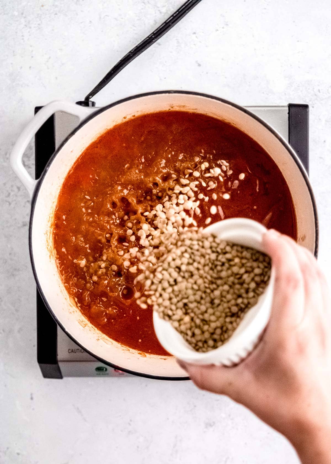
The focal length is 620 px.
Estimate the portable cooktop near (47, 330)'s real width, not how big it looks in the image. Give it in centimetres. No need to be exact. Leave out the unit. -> 25
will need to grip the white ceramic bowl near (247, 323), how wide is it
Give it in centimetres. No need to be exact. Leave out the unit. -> 12
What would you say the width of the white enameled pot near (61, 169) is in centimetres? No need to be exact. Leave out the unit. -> 26
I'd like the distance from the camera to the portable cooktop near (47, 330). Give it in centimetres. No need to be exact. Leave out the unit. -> 63
